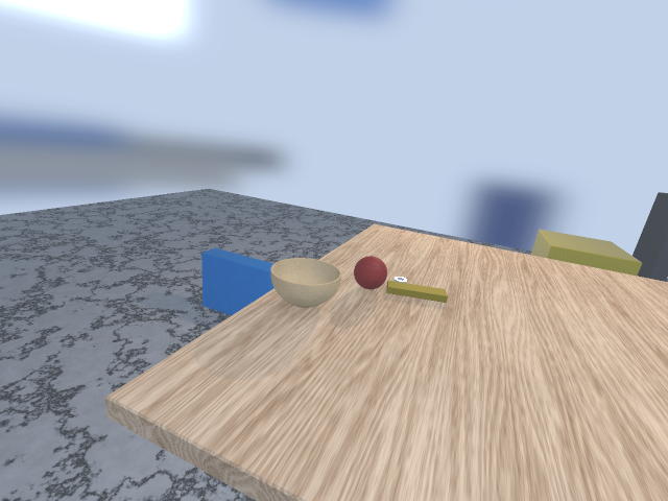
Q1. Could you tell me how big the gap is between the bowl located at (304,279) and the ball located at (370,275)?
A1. 5.7 cm

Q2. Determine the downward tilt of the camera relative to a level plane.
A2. 18 degrees

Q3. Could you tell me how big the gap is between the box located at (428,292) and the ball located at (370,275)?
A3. 0.9 cm

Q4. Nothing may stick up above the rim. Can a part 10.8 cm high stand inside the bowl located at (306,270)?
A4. no

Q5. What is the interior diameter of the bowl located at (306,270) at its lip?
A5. 11.5 cm

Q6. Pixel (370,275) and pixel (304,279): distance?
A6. 12.5 cm

